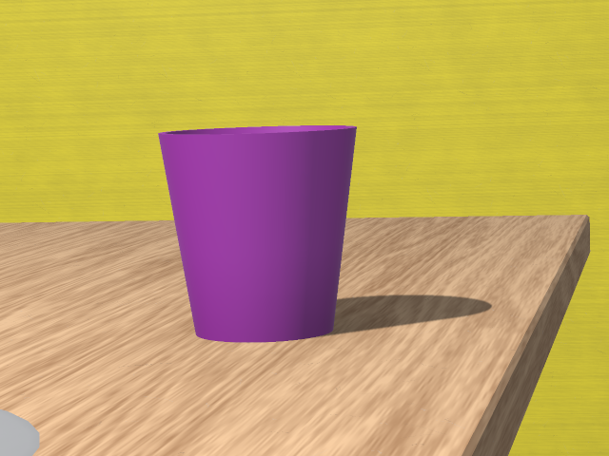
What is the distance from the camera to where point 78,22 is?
3289mm

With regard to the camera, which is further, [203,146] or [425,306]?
[425,306]

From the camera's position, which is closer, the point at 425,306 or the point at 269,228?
the point at 269,228

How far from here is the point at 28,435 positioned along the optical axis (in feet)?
1.486

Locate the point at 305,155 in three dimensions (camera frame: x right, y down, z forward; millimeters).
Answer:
(1, -30, 711)

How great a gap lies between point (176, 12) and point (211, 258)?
8.497 feet

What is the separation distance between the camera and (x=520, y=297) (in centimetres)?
83.6

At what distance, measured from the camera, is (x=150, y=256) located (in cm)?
108.4

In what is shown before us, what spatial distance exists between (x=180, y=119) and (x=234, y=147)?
2597 millimetres

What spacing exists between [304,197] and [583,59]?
2.561 metres

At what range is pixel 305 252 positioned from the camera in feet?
2.365

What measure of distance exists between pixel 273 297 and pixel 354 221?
562mm

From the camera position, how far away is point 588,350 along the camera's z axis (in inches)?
128.13

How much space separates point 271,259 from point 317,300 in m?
0.030

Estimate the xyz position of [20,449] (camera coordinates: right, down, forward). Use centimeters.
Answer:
(-7.3, 5.7, 43.9)

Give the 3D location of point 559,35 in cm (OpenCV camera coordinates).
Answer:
(47.8, -36.0, 320.4)

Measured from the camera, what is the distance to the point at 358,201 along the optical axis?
10.728 ft

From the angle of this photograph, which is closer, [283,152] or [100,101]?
[283,152]

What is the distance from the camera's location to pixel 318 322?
734 mm

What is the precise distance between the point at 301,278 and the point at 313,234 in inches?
0.77

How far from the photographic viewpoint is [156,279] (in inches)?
37.70

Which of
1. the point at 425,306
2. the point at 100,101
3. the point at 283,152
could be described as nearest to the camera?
the point at 283,152

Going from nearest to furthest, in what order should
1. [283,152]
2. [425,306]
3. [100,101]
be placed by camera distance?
[283,152]
[425,306]
[100,101]
